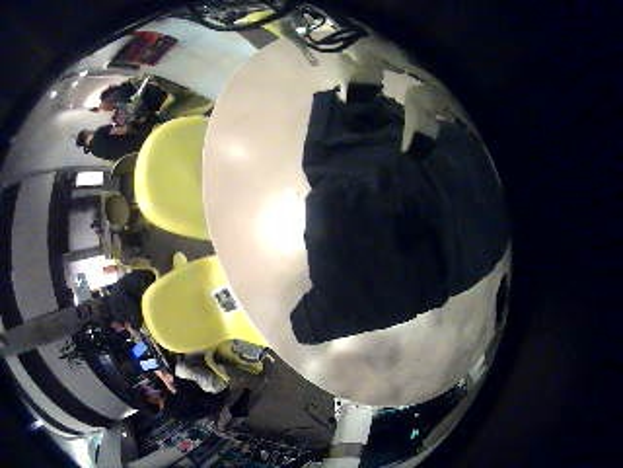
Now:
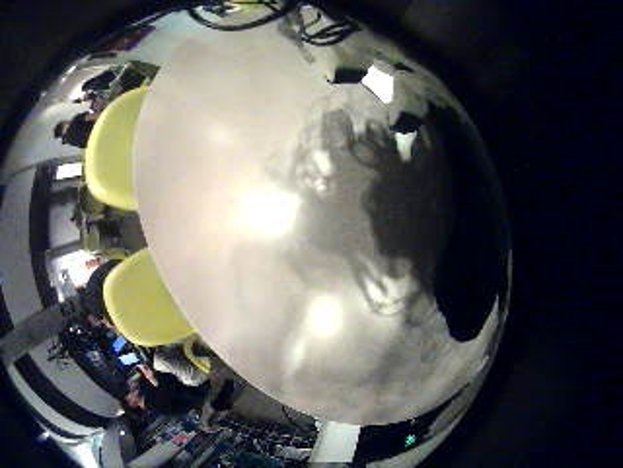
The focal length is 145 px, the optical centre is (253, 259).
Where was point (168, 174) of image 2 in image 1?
[253, 230]
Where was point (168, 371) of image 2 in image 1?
[189, 378]
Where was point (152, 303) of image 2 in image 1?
[188, 313]
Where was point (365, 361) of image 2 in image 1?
[372, 345]
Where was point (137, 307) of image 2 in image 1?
[173, 316]
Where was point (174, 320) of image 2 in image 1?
[206, 329]
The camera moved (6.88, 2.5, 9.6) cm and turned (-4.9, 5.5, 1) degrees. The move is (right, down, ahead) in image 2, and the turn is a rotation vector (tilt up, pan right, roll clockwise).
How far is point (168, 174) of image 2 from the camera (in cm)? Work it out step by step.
In image 1: (253, 230)
Lens distortion: too large to triangulate
Depth by eye ≈ 12.9 cm
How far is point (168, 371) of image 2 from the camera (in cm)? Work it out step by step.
In image 1: (189, 378)
Lens distortion: too large to triangulate
Depth by eye ≈ 83.6 cm
